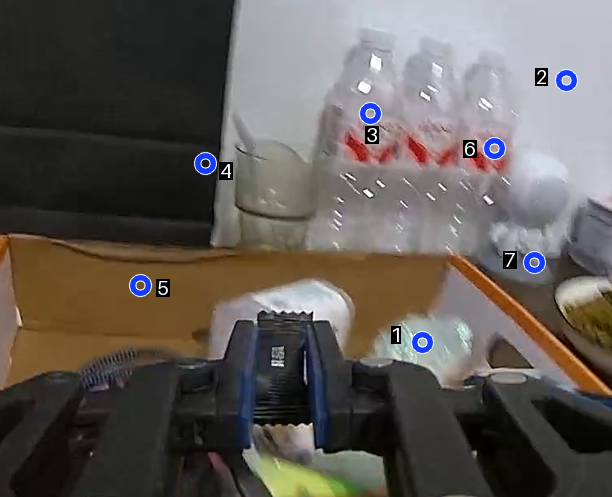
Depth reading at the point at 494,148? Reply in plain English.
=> In this image, the depth of the point at 494,148 is roughly 0.576 m.
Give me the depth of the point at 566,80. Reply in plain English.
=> Seen from the camera, the point at 566,80 lies at a depth of 0.629 m.
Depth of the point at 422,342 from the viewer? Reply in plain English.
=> The z-distance from the camera to the point at 422,342 is 0.369 m.
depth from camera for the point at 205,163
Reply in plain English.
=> The point at 205,163 lies at roughly 0.454 m from the camera.
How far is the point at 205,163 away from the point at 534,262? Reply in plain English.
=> The 3D distance between the point at 205,163 and the point at 534,262 comes to 0.387 m.
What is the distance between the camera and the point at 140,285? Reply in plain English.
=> Measured from the camera, the point at 140,285 is 0.403 m away.
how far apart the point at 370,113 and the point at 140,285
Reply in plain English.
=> The point at 370,113 and the point at 140,285 sit about 0.263 m from each other.
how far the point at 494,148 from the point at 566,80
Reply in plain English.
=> The point at 494,148 and the point at 566,80 are 0.153 m apart.
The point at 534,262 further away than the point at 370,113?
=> yes
